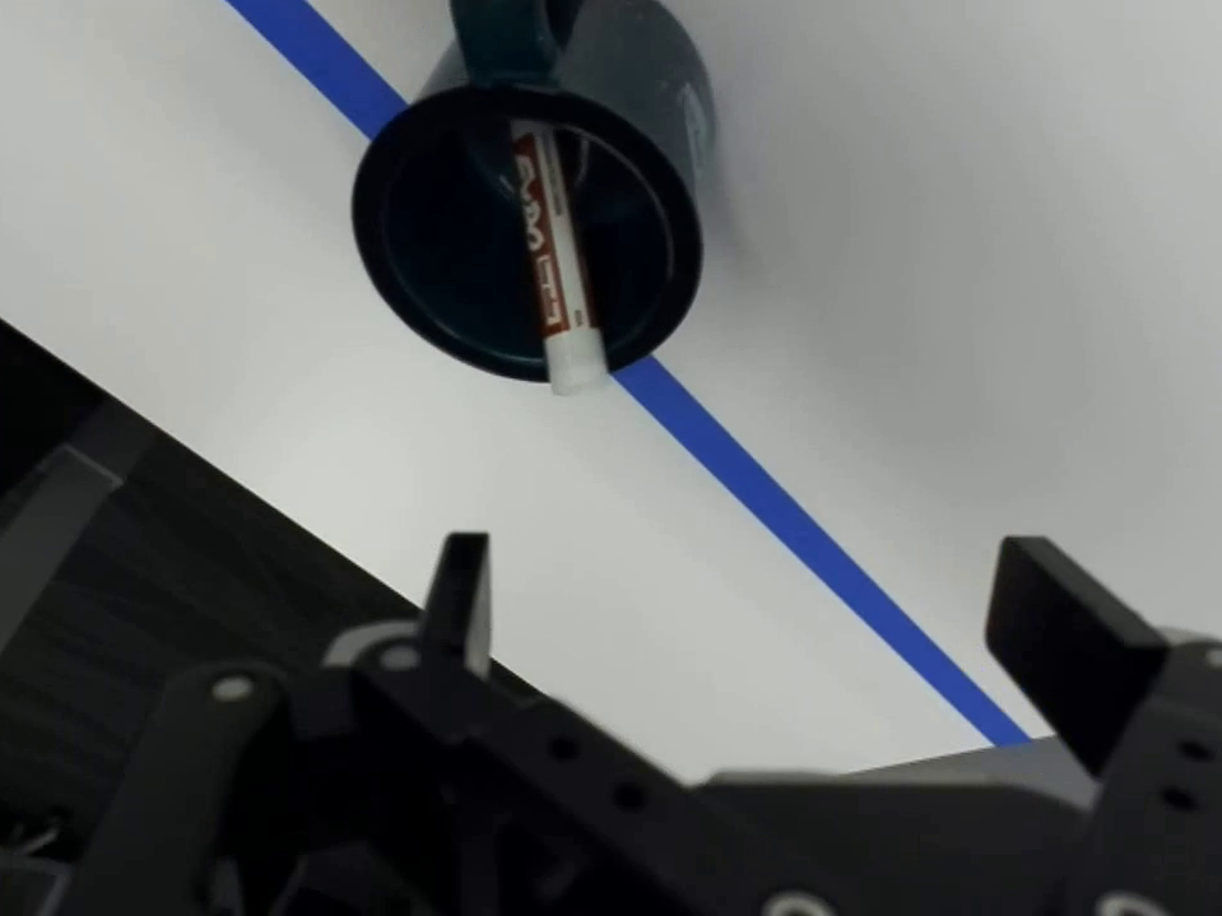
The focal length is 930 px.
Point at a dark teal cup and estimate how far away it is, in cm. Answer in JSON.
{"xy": [579, 64], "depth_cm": 25.4}
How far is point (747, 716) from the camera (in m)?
0.638
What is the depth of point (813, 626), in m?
0.548
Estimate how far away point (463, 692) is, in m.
0.108
